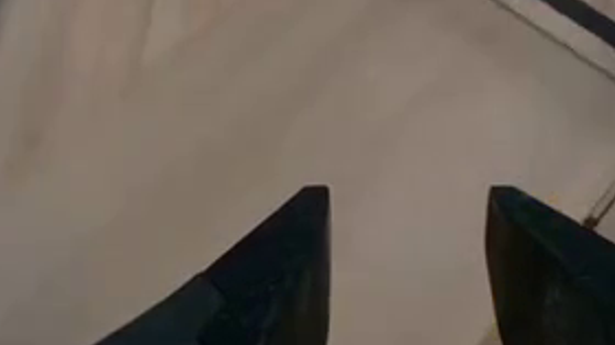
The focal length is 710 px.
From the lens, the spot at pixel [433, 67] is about 0.322 m away.
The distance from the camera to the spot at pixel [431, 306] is 0.276 m.
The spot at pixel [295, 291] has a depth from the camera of 0.075 m.
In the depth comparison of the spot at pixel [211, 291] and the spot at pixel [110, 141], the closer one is the spot at pixel [211, 291].
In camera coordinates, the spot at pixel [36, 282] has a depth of 0.302 m.
